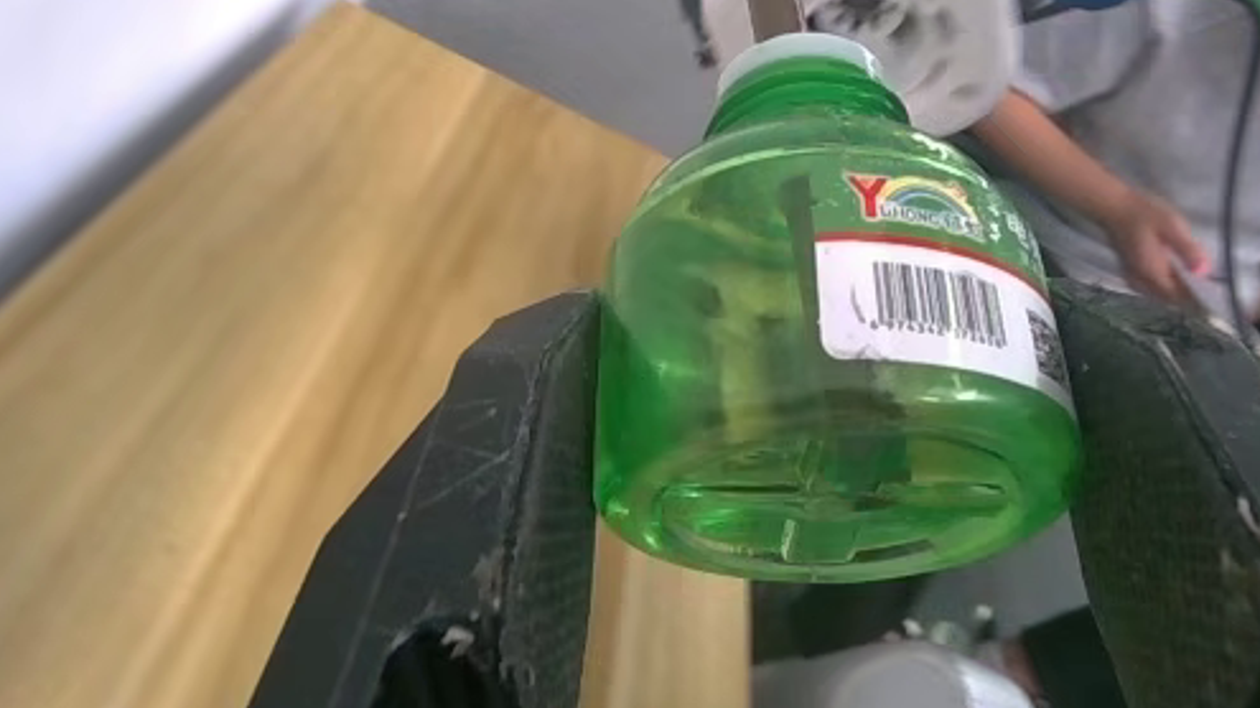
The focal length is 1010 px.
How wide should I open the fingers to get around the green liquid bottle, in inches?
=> Around 1.6 inches
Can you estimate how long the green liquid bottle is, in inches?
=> Around 2.3 inches
